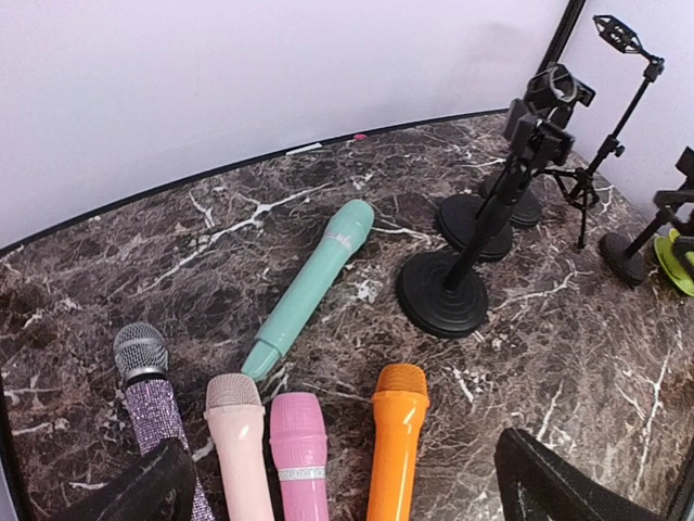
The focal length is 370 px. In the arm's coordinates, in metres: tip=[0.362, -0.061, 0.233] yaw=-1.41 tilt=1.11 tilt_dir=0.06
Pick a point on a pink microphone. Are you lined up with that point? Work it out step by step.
Pink microphone: at (297, 428)
Where the gripper would land if lowered straight down: (299, 496)
Offset right in the picture ≈ -0.003 m
Offset up in the picture ≈ 0.052 m
Picture right, in the arm's axes = (cos(yaw), sin(yaw)) = (cos(-1.41), sin(-1.41)) = (0.160, -0.987)
Picture up, in the arm's axes = (-sin(yaw), cos(yaw)) = (0.987, 0.160)
Move = offset right · picture right + offset up · picture up = -0.003 · (0.160, -0.987) + 0.052 · (0.987, 0.160) = (0.051, 0.011) m
Goal = tip + move = (0.362, -0.061) + (0.051, 0.011) = (0.413, -0.050) m
Distance to move = √(0.051² + 0.011²) = 0.052 m
Lined up (within 0.02 m)? 0.052 ≥ 0.02, so no
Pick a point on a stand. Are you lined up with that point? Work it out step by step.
Stand: at (441, 295)
Where the gripper would land if lowered straight down: (299, 496)
Offset right in the picture ≈ 0.144 m
Offset up in the picture ≈ 0.200 m
Picture right, in the arm's axes = (cos(yaw), sin(yaw)) = (cos(-1.41), sin(-1.41)) = (0.160, -0.987)
Picture up, in the arm's axes = (-sin(yaw), cos(yaw)) = (0.987, 0.160)
Move = offset right · picture right + offset up · picture up = 0.144 · (0.160, -0.987) + 0.200 · (0.987, 0.160) = (0.220, -0.110) m
Goal = tip + move = (0.362, -0.061) + (0.220, -0.110) = (0.582, -0.171) m
Distance to move = √(0.220² + (-0.110)²) = 0.246 m
Lined up (within 0.02 m)? 0.246 ≥ 0.02, so no
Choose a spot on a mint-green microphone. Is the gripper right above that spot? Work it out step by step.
Mint-green microphone: at (348, 228)
Where the gripper would land if lowered straight down: (299, 496)
Offset right in the picture ≈ 0.039 m
Offset up in the picture ≈ 0.260 m
Picture right, in the arm's axes = (cos(yaw), sin(yaw)) = (cos(-1.41), sin(-1.41)) = (0.160, -0.987)
Picture up, in the arm's axes = (-sin(yaw), cos(yaw)) = (0.987, 0.160)
Move = offset right · picture right + offset up · picture up = 0.039 · (0.160, -0.987) + 0.260 · (0.987, 0.160) = (0.263, 0.003) m
Goal = tip + move = (0.362, -0.061) + (0.263, 0.003) = (0.625, -0.058) m
Distance to move = √(0.263² + 0.003²) = 0.263 m
Lined up (within 0.02 m)? 0.263 ≥ 0.02, so no
